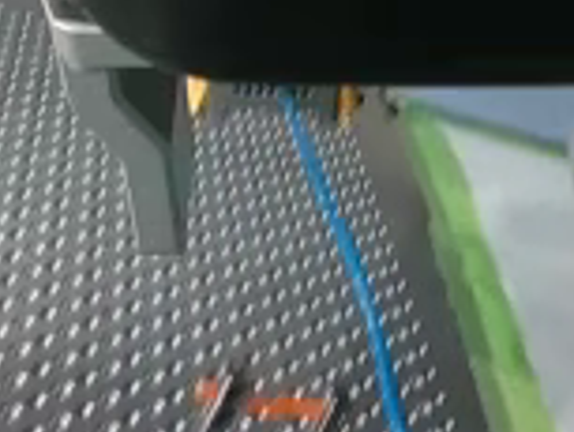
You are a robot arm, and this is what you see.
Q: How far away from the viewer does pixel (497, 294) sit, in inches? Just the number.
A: 27.6
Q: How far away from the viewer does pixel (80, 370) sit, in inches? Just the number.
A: 19.8
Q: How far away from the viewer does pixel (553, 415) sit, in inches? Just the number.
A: 24.0
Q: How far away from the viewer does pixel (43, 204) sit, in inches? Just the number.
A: 23.8
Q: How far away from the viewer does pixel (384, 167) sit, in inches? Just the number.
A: 31.6
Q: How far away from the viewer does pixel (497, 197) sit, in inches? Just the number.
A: 32.9
